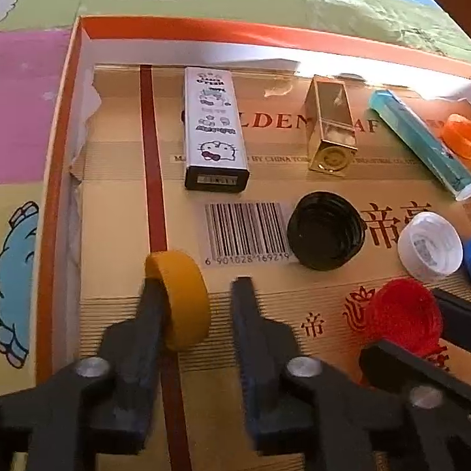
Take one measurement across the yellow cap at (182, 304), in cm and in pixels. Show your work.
Physical span: about 3.0 cm
Endpoints: (167, 250), (195, 346)
Span in pixels = sqrt((195 - 167)^2 + (346 - 250)^2) = 100 px
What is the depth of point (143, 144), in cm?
17.6
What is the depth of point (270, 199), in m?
0.165
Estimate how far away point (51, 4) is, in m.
0.258
